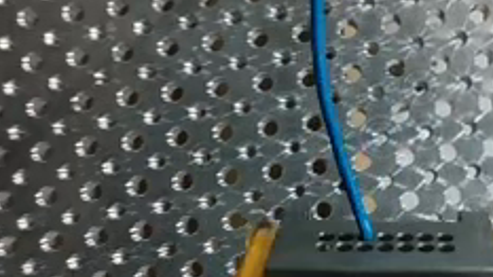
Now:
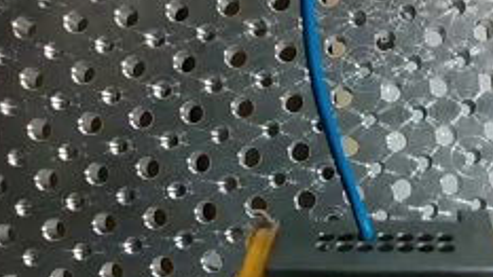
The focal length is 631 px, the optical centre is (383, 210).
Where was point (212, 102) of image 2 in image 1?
[241, 122]
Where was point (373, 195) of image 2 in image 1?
[383, 206]
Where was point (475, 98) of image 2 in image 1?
[476, 119]
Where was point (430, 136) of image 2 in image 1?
[435, 152]
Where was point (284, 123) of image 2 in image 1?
[304, 142]
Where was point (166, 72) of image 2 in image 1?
[201, 96]
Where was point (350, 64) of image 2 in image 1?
[364, 88]
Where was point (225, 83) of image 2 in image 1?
[253, 105]
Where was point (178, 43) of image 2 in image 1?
[212, 70]
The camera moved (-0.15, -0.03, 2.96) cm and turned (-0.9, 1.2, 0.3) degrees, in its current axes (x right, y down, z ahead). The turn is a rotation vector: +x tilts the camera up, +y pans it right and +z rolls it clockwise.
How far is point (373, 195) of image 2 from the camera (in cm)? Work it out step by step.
Same point in image 1: (383, 206)
Lens distortion: small
Corrected for the turn = (383, 206) rotated by (0.9, -1.2, -0.3) degrees = (370, 196)
Disparity in x = 370 - 373 = -3 px, too small to triangulate
Estimated depth ≈ 25.8 cm
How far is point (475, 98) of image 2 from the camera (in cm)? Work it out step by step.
Same point in image 1: (476, 119)
Lens distortion: small
Corrected for the turn = (476, 119) rotated by (0.9, -1.2, -0.3) degrees = (462, 109)
Disparity in x = 462 - 475 = -13 px
Pixels from centre = 462 - 383 = 79 px
Depth = (focal length · move right - pixels from centre · move ahead) / disparity = (631 · (-0.15) - 79 · 2.96) / (-13) = (-94.65 - 233.84) / (-13) = -328.49 / (-13) = 25.3 cm
